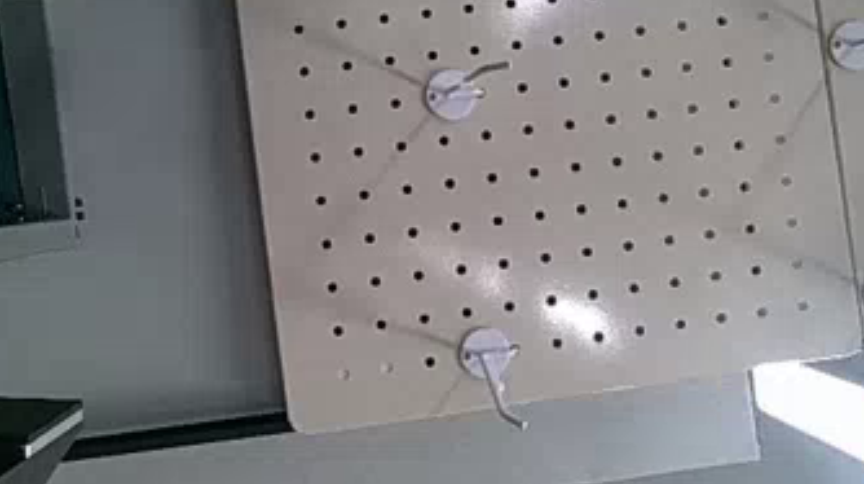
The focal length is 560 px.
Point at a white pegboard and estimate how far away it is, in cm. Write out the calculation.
Location: (604, 221)
Endpoints: (259, 159), (824, 87)
Size in pixels = √((824 - 259)² + (159 - 87)²) = 570 px
Real size ≈ 39.0 cm
Distance from the camera = focal length · real size / size in pixels = 560 · 39.0 / 570 = 38.3 cm
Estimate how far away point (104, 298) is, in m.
0.40
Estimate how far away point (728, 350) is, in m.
0.38
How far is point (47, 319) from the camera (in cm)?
39.5
